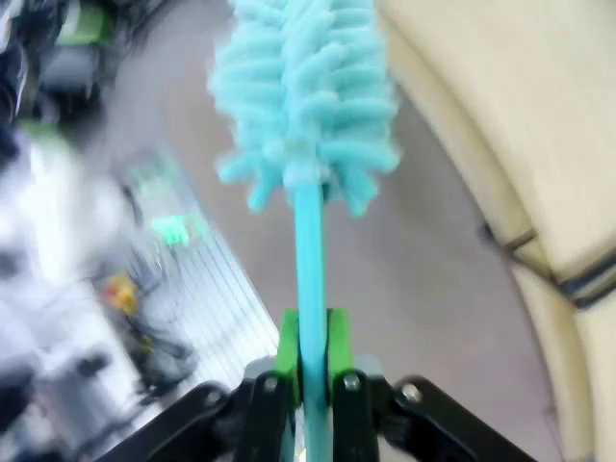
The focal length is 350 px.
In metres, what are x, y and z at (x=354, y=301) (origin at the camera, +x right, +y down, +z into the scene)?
(0.073, 0.113, 0.601)

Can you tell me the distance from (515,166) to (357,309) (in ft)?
1.455

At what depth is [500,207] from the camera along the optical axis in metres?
0.365

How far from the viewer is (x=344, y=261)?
1.962 feet

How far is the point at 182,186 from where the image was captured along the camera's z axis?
31.62 inches

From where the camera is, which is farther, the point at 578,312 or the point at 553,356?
the point at 553,356

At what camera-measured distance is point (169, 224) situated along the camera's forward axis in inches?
31.00

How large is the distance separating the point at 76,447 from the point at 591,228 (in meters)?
1.273

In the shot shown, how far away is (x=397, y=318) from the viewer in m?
0.581

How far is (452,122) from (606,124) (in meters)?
0.215

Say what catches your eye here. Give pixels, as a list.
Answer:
- fluffy teal duster (302, 87)

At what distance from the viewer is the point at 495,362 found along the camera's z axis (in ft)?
1.747

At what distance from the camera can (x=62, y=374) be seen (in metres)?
0.870

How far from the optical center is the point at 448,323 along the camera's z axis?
0.554m

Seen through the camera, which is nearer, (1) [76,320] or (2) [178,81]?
(2) [178,81]

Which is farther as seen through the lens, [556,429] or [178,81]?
[178,81]

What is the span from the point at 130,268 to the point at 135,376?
1.029ft

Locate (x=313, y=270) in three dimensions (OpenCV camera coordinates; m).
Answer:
(0.000, 0.013, 0.128)
